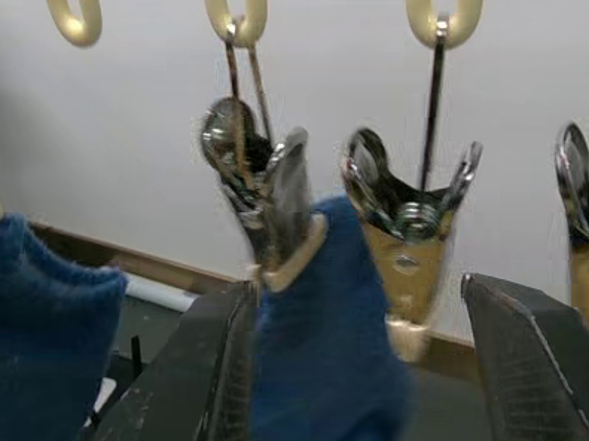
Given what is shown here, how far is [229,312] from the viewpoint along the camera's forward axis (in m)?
0.086

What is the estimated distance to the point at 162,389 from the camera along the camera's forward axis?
7.1 cm

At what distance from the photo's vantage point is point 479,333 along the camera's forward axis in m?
0.099

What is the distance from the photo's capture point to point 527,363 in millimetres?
77

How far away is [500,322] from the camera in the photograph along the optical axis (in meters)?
0.087

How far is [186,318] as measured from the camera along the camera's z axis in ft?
0.285

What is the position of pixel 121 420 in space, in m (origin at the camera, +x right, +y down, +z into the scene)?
(-0.021, 0.024, 0.069)

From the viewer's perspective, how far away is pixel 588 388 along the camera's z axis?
0.219ft

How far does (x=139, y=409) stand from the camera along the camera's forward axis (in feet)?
0.229

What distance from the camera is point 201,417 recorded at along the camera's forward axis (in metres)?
0.066
